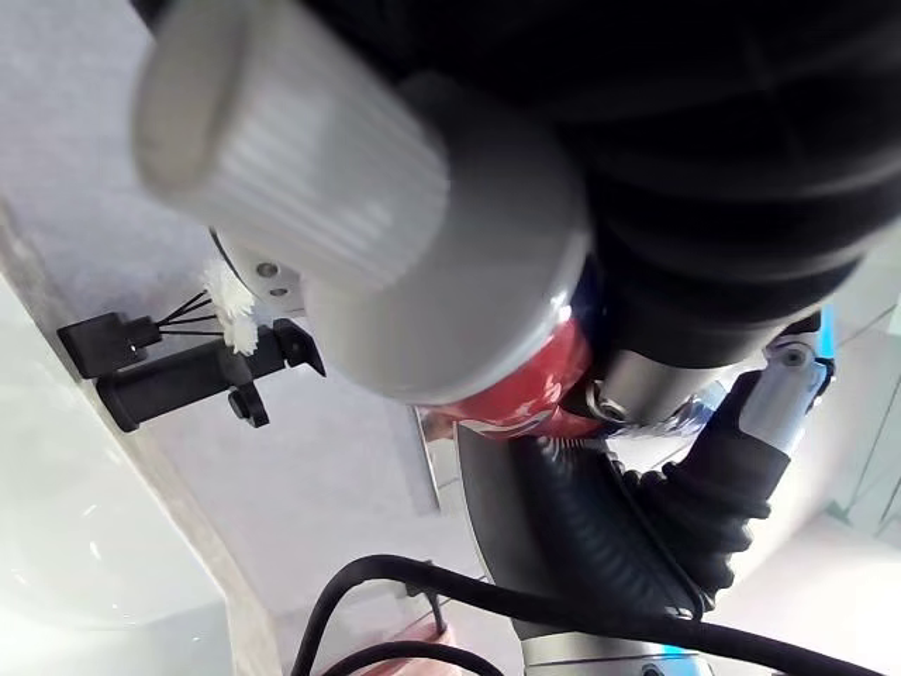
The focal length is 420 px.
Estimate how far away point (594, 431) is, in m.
0.10
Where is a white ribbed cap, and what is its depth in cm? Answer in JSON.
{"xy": [271, 137], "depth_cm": 3.2}
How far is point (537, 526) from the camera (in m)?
0.17
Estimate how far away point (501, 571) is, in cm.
17.5
